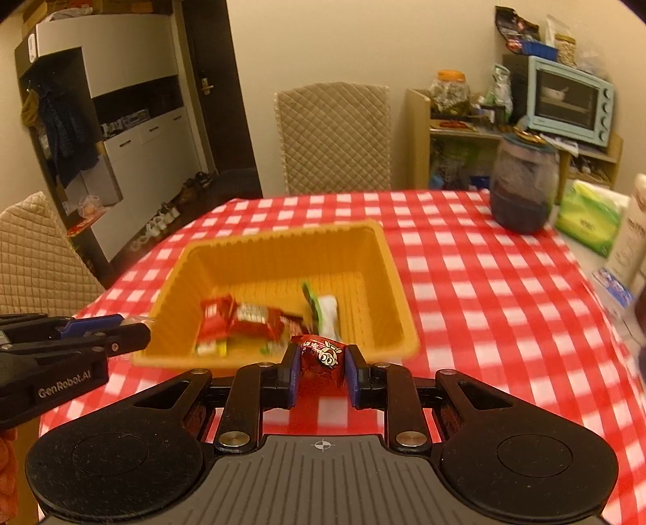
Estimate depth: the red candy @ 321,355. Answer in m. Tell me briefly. Roughly 0.133 m.
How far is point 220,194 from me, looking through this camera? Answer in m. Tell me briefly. That's 2.701 m.
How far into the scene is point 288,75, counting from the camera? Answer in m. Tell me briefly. That's 1.107 m.
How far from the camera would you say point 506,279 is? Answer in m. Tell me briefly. Maybe 0.369 m.
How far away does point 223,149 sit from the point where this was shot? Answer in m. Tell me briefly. Around 2.984 m.
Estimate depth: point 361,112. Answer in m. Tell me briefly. 0.999 m, roughly.
